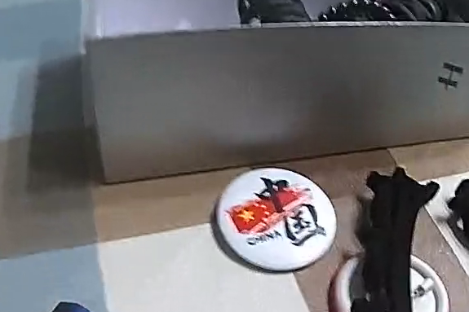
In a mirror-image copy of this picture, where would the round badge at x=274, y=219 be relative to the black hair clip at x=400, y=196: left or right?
right
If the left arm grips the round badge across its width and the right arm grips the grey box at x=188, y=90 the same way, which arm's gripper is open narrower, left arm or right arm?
left arm
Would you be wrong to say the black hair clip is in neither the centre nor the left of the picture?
no
